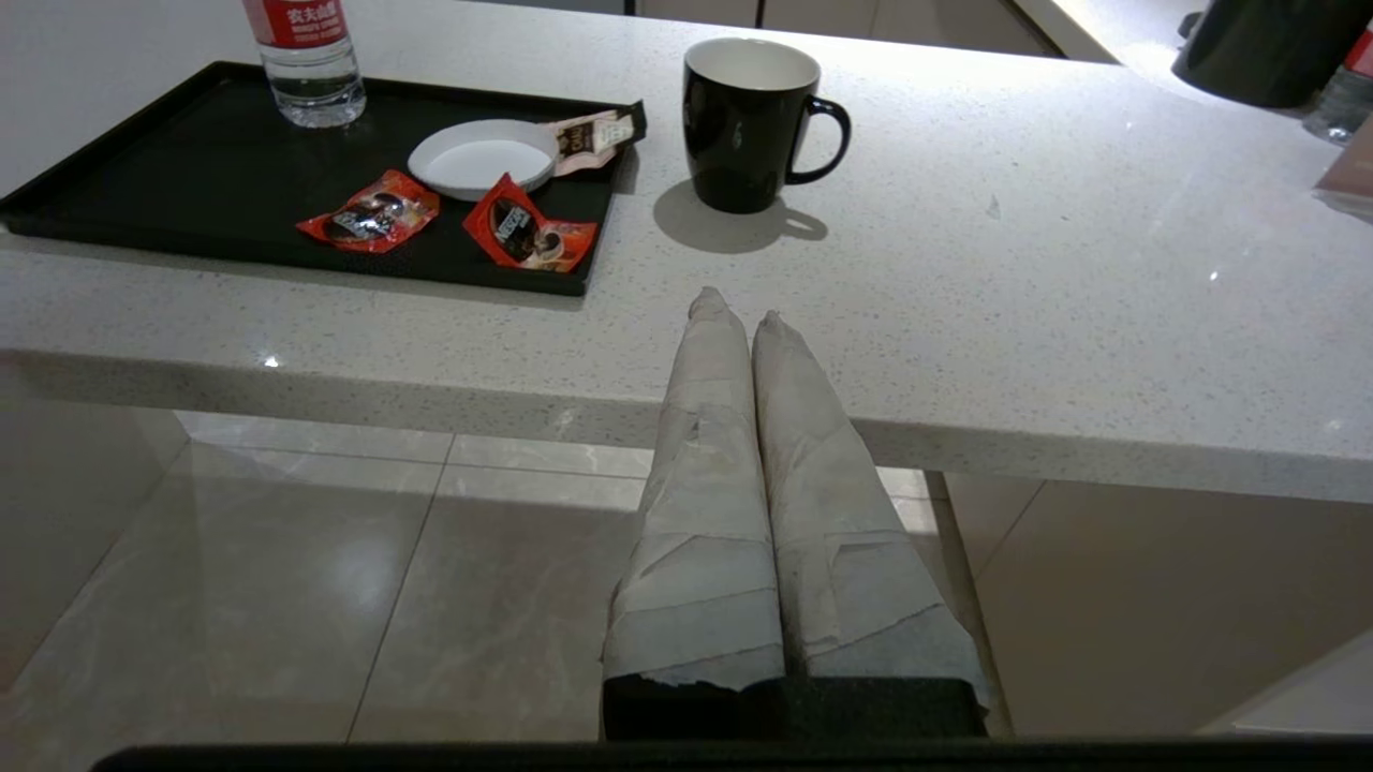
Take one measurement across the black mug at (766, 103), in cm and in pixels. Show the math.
Actual size ~ 10.9 cm
Endpoints: (766, 41), (766, 208)
Size in pixels = 208 - 41 = 167 px
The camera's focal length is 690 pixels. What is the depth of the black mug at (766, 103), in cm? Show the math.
Distance from the camera = focal length * actual size / size in pixels = 690 * 10.9 / 167 = 45.0 cm
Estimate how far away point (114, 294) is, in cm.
37.3
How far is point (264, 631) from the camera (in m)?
1.079
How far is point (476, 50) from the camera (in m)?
0.646
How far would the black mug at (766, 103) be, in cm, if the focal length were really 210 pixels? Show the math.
Distance from the camera = focal length * actual size / size in pixels = 210 * 10.9 / 167 = 13.7 cm
